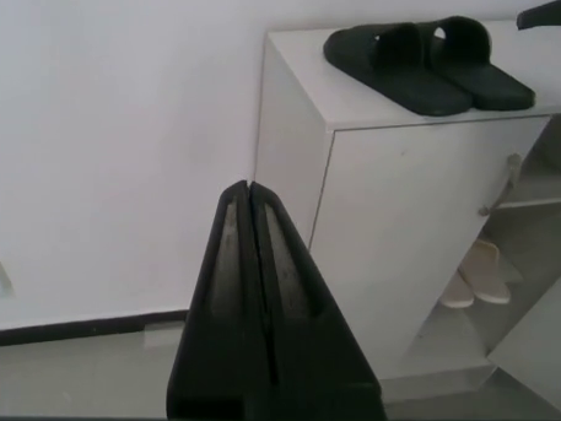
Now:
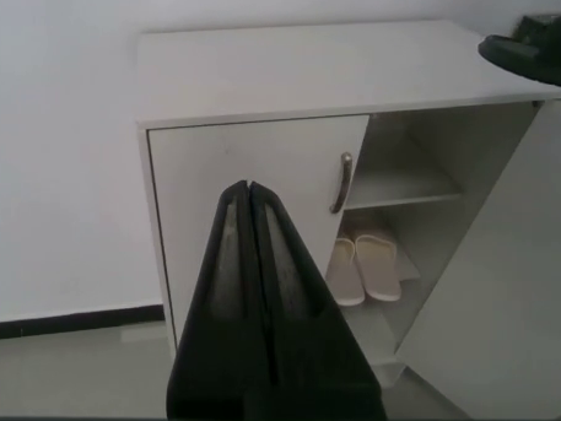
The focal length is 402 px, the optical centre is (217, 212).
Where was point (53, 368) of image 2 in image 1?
[130, 368]
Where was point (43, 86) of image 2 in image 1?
[159, 85]
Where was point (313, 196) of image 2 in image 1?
[469, 199]
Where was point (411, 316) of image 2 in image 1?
[509, 319]
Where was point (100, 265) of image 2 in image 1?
[183, 265]
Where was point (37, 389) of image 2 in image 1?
[116, 389]
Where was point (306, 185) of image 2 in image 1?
[466, 188]
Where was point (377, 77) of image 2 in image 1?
[543, 77]
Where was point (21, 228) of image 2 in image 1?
[113, 228]
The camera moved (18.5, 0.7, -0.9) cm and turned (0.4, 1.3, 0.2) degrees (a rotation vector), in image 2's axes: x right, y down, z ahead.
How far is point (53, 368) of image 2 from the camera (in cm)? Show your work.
Same point in image 1: (130, 368)
Lens distortion: small
With the camera's turn undone = (130, 368) rotated by (-0.4, -1.3, -0.2) degrees = (121, 372)
Parallax in x = 121 − 53 = 68 px
Pixels from centre = 121 − 217 = -96 px
Depth = (focal length × move right − pixels from centre × move ahead) ÷ parallax = (402 × 18.5 − (-96) × (-0.9)) ÷ 68 = (7437 − 86.4) ÷ 68 = 7350.6 ÷ 68 = 108.1 cm
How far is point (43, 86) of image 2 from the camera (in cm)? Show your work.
Same point in image 1: (159, 85)
Lens distortion: small
With the camera's turn undone = (159, 85) rotated by (-0.4, -1.3, -0.2) degrees = (149, 88)
Parallax in x = 149 − 43 = 106 px
Pixels from centre = 149 − 217 = -68 px
Depth = (focal length × move right − pixels from centre × move ahead) ÷ parallax = (402 × 18.5 − (-68) × (-0.9)) ÷ 106 = (7437 − 61.2) ÷ 106 = 7375.8 ÷ 106 = 69.6 cm
